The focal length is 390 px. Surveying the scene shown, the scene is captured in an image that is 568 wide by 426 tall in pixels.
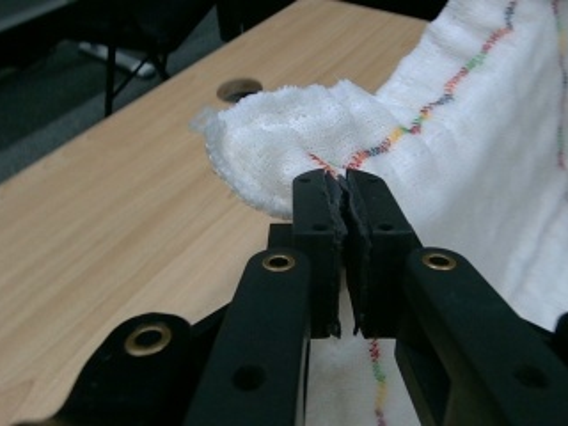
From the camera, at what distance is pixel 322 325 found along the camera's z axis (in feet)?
0.282

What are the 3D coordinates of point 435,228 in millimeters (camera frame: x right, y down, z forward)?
(61, 6, 151)

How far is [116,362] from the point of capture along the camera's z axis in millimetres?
56

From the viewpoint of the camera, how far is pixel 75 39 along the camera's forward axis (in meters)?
1.177

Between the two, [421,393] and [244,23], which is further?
[244,23]

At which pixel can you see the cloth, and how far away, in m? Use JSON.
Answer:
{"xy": [467, 134], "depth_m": 0.175}

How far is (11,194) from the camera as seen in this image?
34.2 cm

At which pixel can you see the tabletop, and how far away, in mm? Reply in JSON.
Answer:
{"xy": [94, 233], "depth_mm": 305}

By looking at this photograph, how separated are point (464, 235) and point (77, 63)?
214.1 centimetres

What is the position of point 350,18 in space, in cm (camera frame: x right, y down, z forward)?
(9.0, -26.2, 51.2)

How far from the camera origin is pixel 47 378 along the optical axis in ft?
0.767

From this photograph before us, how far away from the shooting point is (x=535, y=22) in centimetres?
19.7

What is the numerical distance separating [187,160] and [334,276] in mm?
291

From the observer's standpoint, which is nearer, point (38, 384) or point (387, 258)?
point (387, 258)

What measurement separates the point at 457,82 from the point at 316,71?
263 mm

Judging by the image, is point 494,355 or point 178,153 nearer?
point 494,355

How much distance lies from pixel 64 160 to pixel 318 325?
357 millimetres

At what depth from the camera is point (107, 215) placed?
315 millimetres

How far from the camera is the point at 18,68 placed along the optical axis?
73.69 inches
